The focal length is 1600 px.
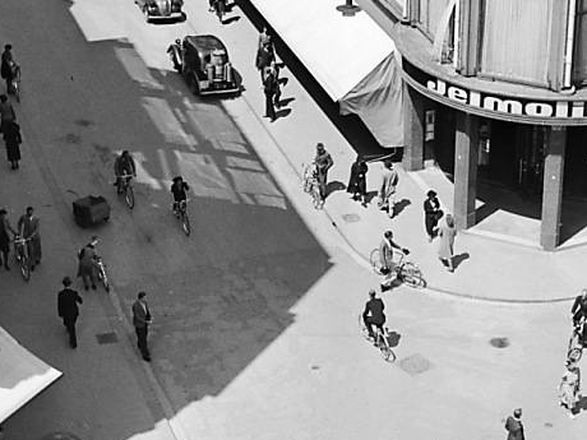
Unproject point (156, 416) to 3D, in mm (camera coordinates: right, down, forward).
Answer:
(-3602, 5164, 42167)

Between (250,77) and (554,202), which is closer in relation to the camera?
(554,202)

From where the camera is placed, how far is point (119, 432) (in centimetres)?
4154

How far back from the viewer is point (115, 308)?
155ft

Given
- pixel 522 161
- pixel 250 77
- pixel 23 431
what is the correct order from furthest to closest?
1. pixel 250 77
2. pixel 522 161
3. pixel 23 431

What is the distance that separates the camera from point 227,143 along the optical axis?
186 ft

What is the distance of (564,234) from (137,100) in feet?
60.1

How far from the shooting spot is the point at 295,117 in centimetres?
5853

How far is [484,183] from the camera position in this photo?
2077 inches

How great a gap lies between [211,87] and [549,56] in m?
17.4

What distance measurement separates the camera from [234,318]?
46.4m

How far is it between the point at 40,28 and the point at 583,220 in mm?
26506

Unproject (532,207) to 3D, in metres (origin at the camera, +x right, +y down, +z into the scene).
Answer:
(7.70, -0.41, 51.37)

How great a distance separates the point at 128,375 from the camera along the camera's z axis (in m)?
43.9

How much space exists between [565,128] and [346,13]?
11.6 meters

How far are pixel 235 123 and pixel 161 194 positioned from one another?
6.19 metres

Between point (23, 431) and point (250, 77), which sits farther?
point (250, 77)

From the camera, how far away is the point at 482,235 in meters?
50.1

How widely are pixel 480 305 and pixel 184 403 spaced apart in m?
9.60

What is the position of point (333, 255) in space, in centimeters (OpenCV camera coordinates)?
(125, 111, 4957)

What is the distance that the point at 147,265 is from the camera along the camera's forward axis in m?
49.4

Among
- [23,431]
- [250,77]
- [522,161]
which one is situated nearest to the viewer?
[23,431]

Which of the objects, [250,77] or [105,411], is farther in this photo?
[250,77]
